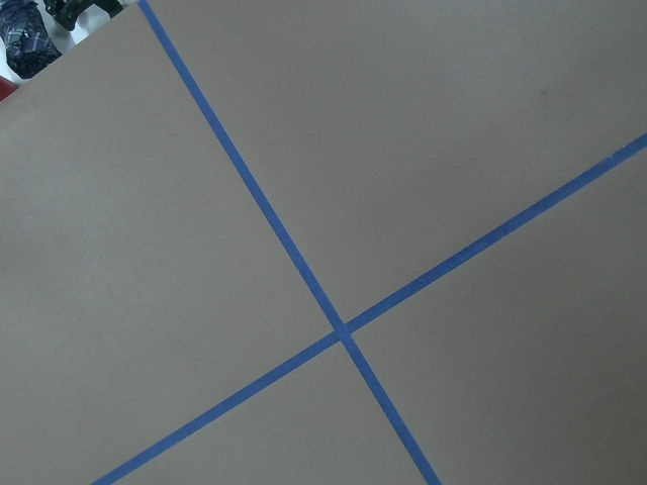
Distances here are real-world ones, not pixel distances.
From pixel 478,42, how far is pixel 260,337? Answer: 32.8 cm
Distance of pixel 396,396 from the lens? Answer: 39.8 cm.
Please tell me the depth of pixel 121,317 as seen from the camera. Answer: About 44.9 cm from the camera.
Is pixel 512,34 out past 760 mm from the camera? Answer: no
